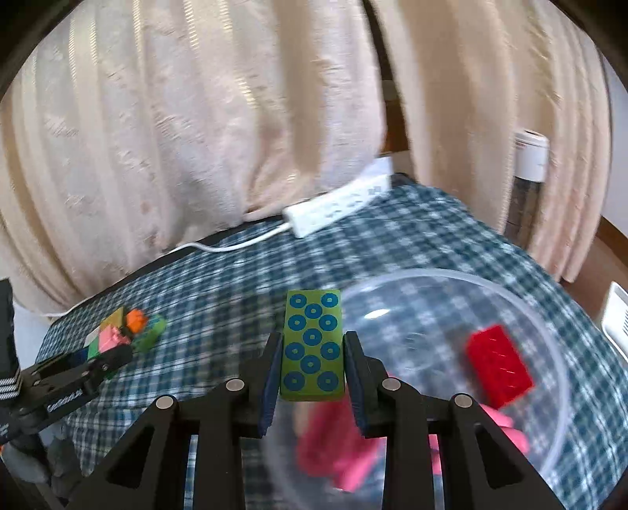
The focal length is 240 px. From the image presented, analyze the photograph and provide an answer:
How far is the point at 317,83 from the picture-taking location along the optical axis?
9.06 inches

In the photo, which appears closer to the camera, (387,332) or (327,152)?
(387,332)

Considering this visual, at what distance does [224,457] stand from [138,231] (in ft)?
1.66

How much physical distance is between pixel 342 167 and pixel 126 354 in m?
0.34

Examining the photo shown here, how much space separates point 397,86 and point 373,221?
26.1cm

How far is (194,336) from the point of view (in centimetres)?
26.4

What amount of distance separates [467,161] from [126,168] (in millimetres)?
649

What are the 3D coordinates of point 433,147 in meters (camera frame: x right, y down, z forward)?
(0.242, -0.265, 0.404)

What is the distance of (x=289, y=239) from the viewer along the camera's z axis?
37.0 centimetres

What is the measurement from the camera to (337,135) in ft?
0.90

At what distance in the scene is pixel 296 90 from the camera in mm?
311

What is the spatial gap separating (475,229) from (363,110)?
0.739 ft

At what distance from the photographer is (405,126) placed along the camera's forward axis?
36.5cm

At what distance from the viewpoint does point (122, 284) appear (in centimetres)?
44.2

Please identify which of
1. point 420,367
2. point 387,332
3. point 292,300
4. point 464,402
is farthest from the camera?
point 387,332

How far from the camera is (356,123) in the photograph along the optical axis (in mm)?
274

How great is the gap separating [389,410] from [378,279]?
6.03 inches

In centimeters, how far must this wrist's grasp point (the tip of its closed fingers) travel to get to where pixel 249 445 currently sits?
11.7

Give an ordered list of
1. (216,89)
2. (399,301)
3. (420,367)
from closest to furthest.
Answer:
1. (420,367)
2. (399,301)
3. (216,89)

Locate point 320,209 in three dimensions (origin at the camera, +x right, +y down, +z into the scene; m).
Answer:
(0.008, -0.100, 0.354)

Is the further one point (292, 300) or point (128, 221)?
point (128, 221)

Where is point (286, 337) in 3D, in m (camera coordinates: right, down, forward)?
(-0.015, 0.031, 0.118)

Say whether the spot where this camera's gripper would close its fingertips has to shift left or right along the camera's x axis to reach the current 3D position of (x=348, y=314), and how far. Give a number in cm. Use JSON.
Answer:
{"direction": "right", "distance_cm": 2.9}

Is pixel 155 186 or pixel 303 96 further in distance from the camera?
pixel 155 186

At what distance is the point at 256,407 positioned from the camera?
70mm

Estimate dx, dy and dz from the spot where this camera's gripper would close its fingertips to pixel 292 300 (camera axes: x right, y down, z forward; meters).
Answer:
(-0.014, -0.023, 0.003)

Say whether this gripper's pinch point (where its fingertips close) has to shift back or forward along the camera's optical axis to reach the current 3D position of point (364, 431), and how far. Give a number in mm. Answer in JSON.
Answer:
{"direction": "back", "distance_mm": 63}
